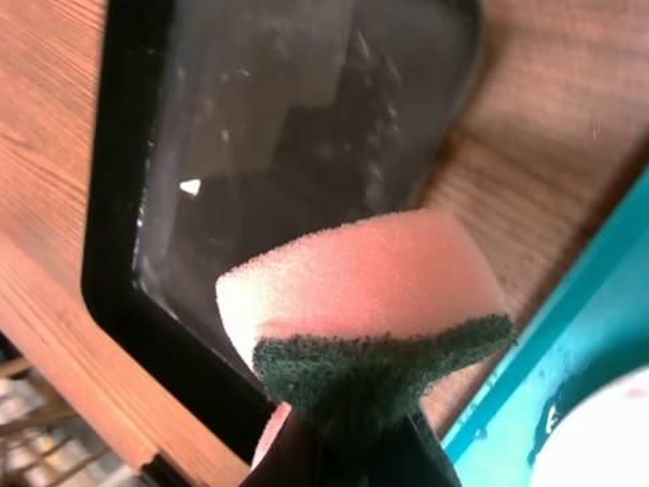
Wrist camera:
The z-distance from the camera to the spot at [291, 449] is 6.3 centimetres.
The camera is separated from the spot at [491, 163] by 18.0 centimetres.
The actual distance between the spot at [291, 449] and the spot at [538, 117] is close to 15.7 centimetres.
The camera is separated from the spot at [538, 117] by 16.6 centimetres.
Seen from the camera, the spot at [72, 399] lies at a depth of 48.2 centimetres.
The spot at [632, 245] sits 15.7 centimetres from the camera.
The actual distance between the spot at [66, 268] and the spot at [72, 399] is close to 16.7 centimetres.
When the spot at [569, 46] and the spot at [66, 268] are compared by camera distance, the farther is the spot at [66, 268].
